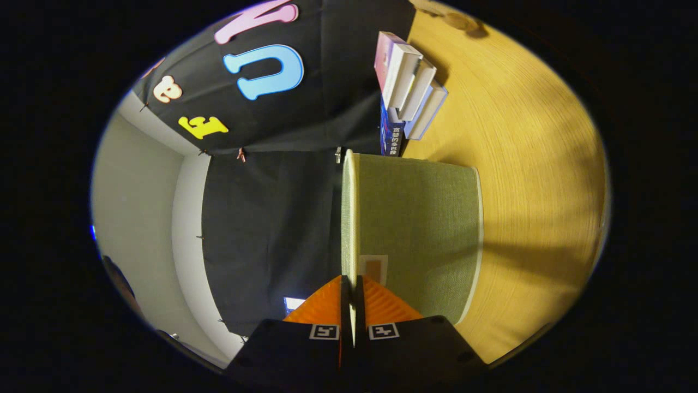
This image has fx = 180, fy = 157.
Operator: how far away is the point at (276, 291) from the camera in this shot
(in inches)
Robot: 37.7 inches
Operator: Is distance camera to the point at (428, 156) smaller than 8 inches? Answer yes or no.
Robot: no
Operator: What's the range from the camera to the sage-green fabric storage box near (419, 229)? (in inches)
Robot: 6.4 inches
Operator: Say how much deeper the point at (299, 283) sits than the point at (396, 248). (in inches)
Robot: 31.4 inches
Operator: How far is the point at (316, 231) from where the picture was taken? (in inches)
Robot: 38.7 inches
